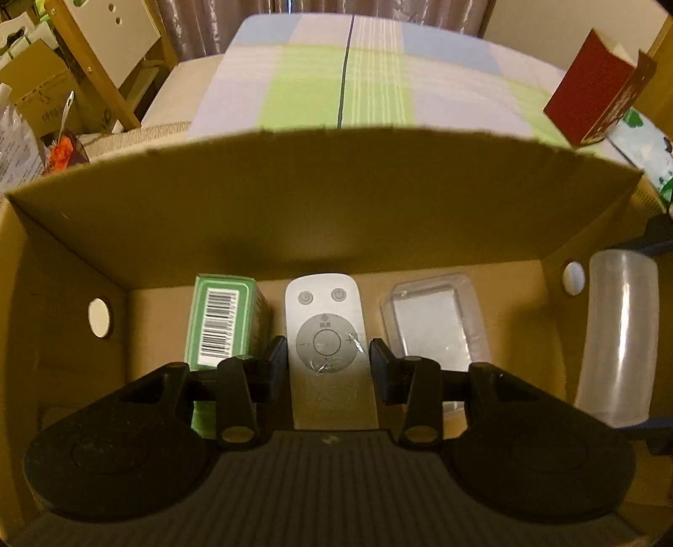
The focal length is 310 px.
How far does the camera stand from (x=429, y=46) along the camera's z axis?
1.067 feet

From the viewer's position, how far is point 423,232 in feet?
0.53

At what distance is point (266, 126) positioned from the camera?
0.25 metres

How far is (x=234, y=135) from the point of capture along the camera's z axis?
0.09 m

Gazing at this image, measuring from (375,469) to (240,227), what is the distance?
11.6 centimetres

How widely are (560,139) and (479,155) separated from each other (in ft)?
0.99

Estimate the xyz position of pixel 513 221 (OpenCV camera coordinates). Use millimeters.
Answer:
(103, -27, 155)

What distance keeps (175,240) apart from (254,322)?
2.21 inches

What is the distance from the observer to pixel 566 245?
0.19m

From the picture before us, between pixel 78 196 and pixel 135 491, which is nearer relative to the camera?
pixel 135 491

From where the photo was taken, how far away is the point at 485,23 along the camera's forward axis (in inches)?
34.78

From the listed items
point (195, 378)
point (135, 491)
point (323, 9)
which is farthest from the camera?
point (323, 9)

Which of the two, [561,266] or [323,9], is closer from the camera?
[561,266]

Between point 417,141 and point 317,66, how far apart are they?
0.26 m

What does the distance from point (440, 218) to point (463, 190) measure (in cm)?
2.4

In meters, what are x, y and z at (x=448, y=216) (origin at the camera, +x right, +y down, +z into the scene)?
(0.058, -0.026, 0.146)

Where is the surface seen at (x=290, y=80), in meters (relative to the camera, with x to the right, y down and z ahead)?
(-0.042, -0.192, 0.279)

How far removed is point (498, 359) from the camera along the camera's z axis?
186mm

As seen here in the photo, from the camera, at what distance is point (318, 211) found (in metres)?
0.13

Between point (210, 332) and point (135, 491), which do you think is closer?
point (135, 491)

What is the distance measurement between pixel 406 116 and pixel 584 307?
224 millimetres

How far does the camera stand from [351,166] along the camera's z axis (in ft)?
0.36

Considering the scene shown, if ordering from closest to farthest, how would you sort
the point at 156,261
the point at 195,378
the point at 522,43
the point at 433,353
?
1. the point at 195,378
2. the point at 156,261
3. the point at 433,353
4. the point at 522,43
